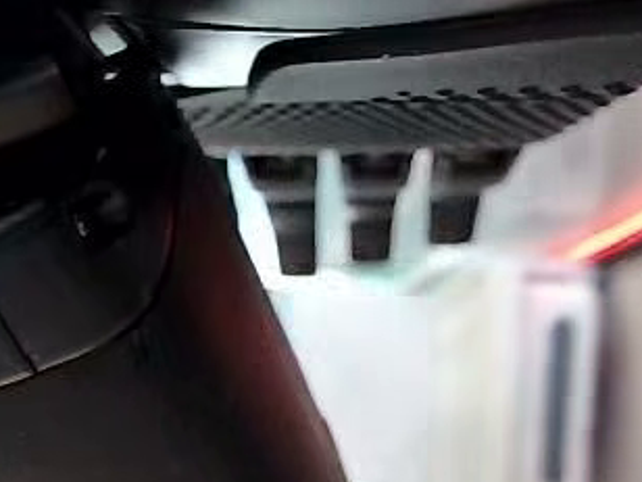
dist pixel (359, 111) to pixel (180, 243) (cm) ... 3.0
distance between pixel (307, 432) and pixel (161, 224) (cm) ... 3.1
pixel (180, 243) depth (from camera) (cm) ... 6.2
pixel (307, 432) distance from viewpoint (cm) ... 7.3
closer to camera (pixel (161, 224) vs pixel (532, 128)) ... pixel (161, 224)
